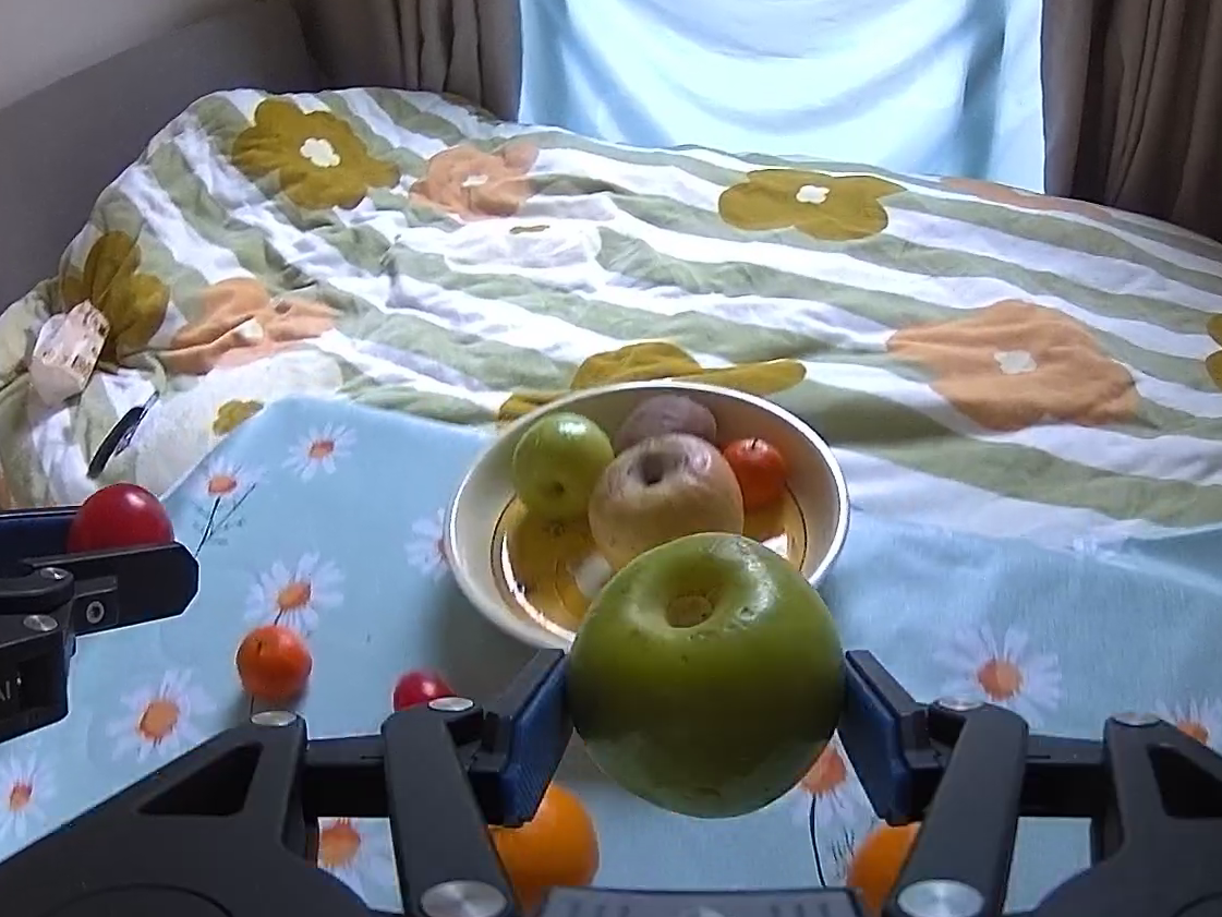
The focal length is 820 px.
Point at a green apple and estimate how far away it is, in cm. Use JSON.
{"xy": [703, 662], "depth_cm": 11.5}
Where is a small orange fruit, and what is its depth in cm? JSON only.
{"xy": [274, 662], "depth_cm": 33.6}
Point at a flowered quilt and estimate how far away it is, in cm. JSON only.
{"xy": [1006, 362], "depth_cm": 85.1}
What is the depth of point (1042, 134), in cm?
136.6
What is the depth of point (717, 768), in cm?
11.6
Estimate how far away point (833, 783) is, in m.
0.314
